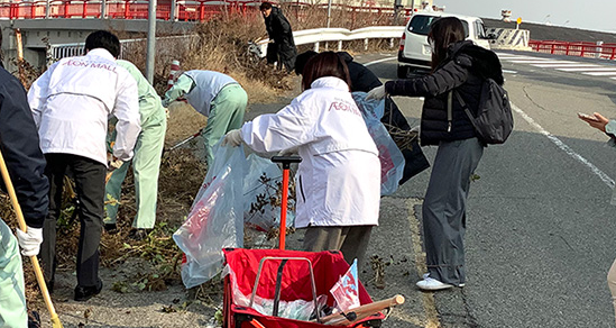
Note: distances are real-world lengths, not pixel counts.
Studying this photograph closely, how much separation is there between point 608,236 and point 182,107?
23.2ft

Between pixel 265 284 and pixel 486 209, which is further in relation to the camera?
pixel 486 209

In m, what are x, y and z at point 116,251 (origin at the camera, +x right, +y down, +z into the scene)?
(-1.55, 0.70, 7.16)

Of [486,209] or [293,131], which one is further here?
[486,209]

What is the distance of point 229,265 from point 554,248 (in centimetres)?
439

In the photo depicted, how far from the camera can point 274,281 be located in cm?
471

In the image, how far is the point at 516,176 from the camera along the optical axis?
11.2 m

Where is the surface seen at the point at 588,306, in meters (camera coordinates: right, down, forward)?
(1.97, 1.01, 6.50)

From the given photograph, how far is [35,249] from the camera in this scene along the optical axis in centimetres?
386

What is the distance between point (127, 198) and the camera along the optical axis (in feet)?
27.9

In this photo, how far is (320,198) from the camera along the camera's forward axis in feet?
16.5

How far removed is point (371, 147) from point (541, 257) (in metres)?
3.25

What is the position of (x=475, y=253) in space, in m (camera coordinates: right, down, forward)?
(1.43, 0.77, 7.86)

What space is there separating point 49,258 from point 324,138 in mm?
2288

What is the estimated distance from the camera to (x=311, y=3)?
103ft

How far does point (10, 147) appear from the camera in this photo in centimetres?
361

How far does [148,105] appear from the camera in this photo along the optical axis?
7283mm

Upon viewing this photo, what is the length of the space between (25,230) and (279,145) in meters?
1.63

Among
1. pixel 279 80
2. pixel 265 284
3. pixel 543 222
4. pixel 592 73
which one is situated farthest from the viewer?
pixel 592 73

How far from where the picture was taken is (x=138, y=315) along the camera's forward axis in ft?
19.1

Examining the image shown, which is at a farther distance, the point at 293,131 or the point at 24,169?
the point at 293,131

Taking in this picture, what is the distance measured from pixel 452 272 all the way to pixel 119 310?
2430mm

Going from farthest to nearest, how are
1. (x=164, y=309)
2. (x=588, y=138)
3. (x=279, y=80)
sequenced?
(x=279, y=80), (x=588, y=138), (x=164, y=309)
